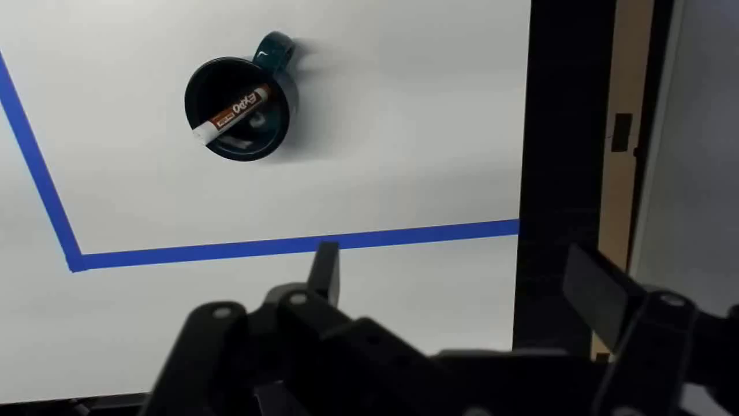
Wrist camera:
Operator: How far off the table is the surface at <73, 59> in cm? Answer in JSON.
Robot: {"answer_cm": 0.0}
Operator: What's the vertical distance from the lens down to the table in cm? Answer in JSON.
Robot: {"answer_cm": 52.2}
